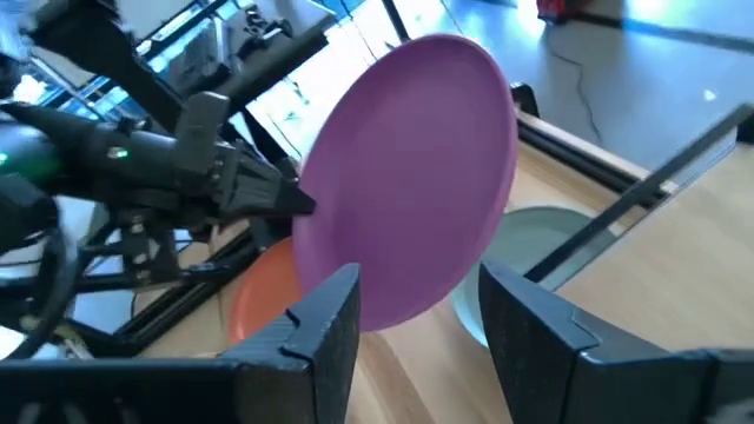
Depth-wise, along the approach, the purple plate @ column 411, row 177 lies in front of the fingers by 5.9 in.
